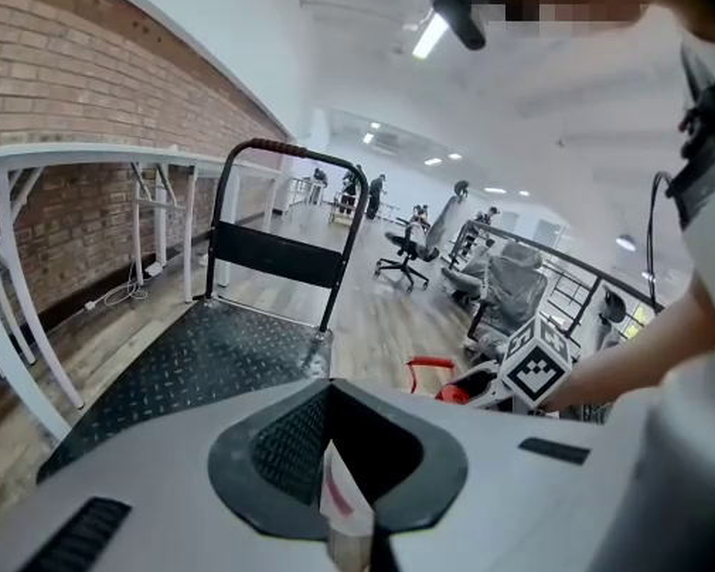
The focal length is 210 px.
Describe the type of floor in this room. The floor has a wood-plank look in light brown and greyish tones.
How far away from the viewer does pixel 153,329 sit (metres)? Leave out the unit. 0.69
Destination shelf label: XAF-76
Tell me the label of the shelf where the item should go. The item should go to the shelf labelled XAF-76.
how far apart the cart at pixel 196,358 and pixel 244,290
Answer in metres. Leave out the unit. 0.76
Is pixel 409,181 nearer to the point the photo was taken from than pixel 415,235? No
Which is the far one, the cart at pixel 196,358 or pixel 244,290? pixel 244,290
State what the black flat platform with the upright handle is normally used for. It is normally used for moving heavy or bulky items from place to place.
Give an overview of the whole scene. This is a wide-angle view of a bright indoor workspace with a brick wall and white tables on the left. A black platform with an upright handle stands in front of the camera, and office chairs are on the right. Several people are in the background, and part of a person's arm is visible close to the camera on the right.
